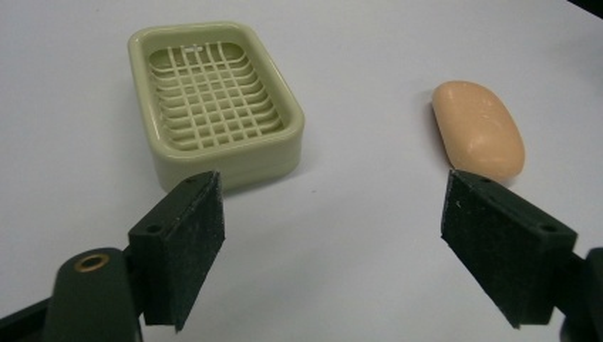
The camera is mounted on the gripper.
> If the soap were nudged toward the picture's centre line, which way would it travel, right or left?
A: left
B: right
A: left
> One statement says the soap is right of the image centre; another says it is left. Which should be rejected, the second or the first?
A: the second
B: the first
A: the second
